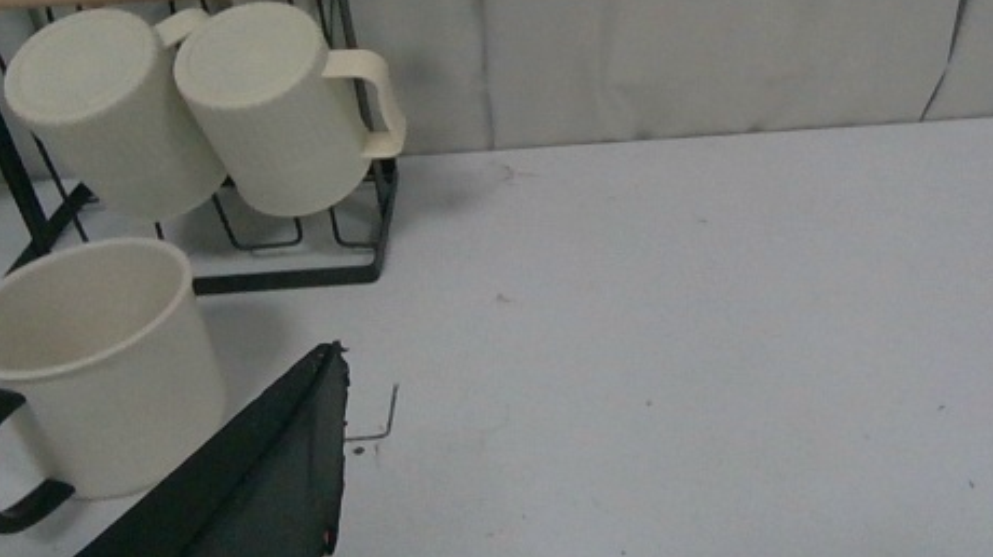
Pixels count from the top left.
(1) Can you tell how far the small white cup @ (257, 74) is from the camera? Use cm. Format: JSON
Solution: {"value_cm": 43.0}
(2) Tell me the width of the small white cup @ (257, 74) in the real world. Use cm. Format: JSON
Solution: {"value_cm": 9.3}
